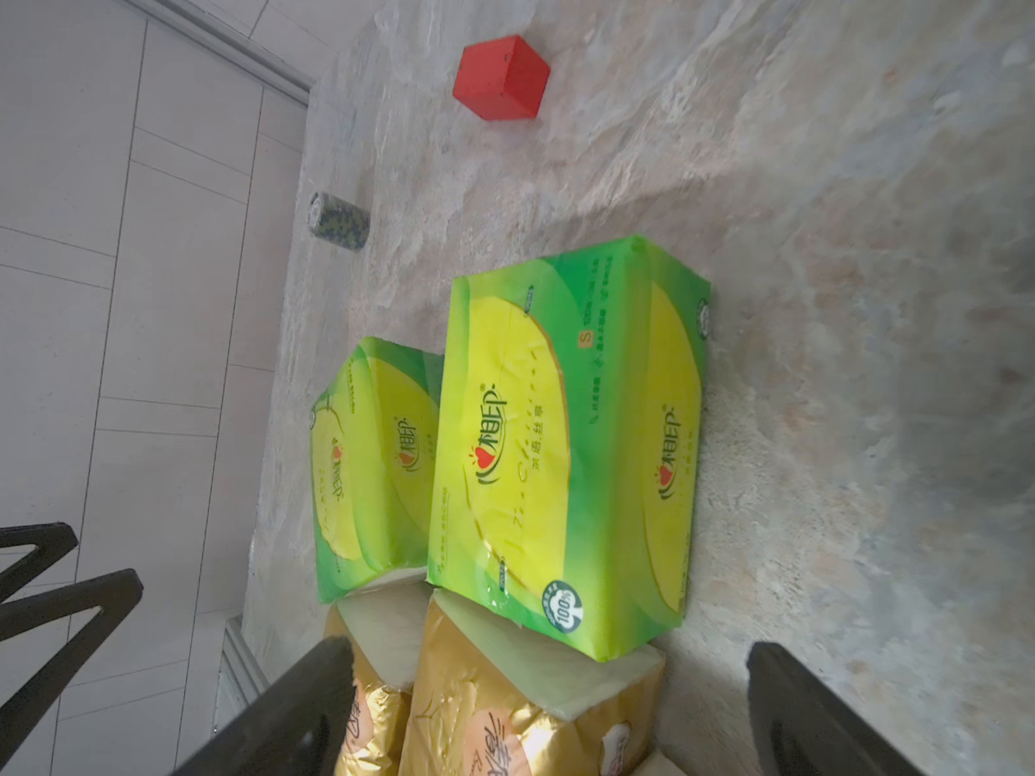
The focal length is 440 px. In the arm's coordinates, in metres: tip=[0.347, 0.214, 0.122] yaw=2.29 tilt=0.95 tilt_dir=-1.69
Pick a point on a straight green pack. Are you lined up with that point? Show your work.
Straight green pack: at (564, 456)
Where the gripper would land if lowered straight down: (735, 589)
Offset right in the image ≈ -0.032 m
Offset up in the image ≈ 0.045 m
Image right, in the arm's axes = (cos(yaw), sin(yaw)) = (cos(2.29), sin(2.29)) = (-0.659, 0.752)
Image up, in the arm's axes = (-sin(yaw), cos(yaw)) = (-0.752, -0.659)
Move = offset right × image right + offset up × image up = -0.032 × (-0.659, 0.752) + 0.045 × (-0.752, -0.659) = (-0.013, -0.054) m
Goal = tip + move = (0.347, 0.214) + (-0.013, -0.054) = (0.334, 0.160) m
Length of the move = √((-0.013)² + (-0.054)²) = 0.056 m
Lined up (within 0.02 m)? 0.056 ≥ 0.02, so no
